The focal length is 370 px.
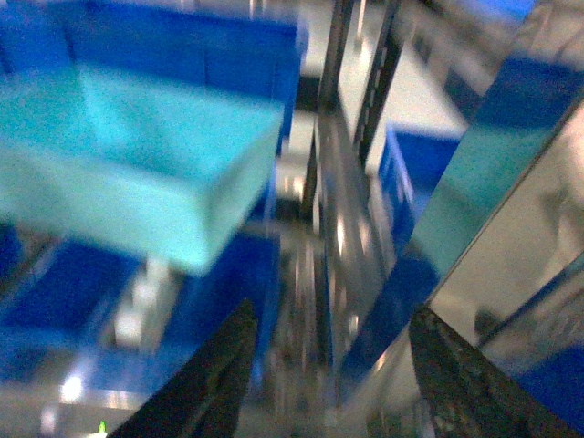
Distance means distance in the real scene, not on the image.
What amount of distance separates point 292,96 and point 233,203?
0.898 feet

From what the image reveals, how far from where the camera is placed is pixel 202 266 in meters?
0.37

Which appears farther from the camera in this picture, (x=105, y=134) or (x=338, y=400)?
(x=105, y=134)

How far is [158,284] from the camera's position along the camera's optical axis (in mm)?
357

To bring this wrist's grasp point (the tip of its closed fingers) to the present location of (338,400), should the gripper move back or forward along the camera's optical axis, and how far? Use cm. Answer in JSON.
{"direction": "forward", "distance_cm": 18.6}

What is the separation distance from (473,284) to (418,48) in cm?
60.3

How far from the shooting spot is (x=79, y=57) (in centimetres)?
53.9

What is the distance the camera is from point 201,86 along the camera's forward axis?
558 millimetres

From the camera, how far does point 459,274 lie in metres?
0.14

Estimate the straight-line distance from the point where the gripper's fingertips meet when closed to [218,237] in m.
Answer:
0.27

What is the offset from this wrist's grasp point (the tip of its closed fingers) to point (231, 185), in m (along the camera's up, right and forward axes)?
(0.062, -0.074, 0.253)

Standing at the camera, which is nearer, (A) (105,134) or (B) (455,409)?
(B) (455,409)

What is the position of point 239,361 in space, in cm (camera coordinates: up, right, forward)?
(-2.8, -1.2, 7.7)

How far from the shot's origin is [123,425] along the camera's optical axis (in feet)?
0.21

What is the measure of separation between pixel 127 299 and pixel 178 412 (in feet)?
1.00

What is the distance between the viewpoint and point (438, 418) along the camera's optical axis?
79 millimetres

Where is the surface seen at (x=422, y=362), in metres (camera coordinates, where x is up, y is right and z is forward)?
(-0.032, 0.029, 0.085)

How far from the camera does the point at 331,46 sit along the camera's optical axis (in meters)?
0.78

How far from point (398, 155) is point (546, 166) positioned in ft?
2.44

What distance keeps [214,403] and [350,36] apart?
85.7cm

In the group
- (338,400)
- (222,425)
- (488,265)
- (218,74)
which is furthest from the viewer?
(218,74)

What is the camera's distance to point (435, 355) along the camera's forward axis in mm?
80

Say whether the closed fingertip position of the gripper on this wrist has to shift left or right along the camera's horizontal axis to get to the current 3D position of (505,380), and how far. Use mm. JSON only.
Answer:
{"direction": "right", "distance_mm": 32}

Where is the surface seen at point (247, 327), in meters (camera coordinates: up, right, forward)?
(-0.023, -0.012, 0.085)

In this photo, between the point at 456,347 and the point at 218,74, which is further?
the point at 218,74

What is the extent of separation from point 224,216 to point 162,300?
0.10 m

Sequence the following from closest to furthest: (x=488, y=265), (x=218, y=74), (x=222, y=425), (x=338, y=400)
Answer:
(x=222, y=425), (x=488, y=265), (x=338, y=400), (x=218, y=74)
